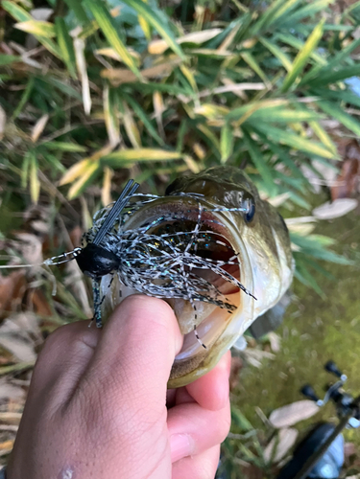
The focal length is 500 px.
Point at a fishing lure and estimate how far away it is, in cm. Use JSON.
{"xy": [152, 255], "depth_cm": 21.3}
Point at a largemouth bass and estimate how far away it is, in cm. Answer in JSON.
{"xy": [200, 261], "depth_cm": 20.3}
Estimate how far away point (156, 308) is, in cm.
19.3
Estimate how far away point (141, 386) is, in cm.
17.8
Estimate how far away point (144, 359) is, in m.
0.181
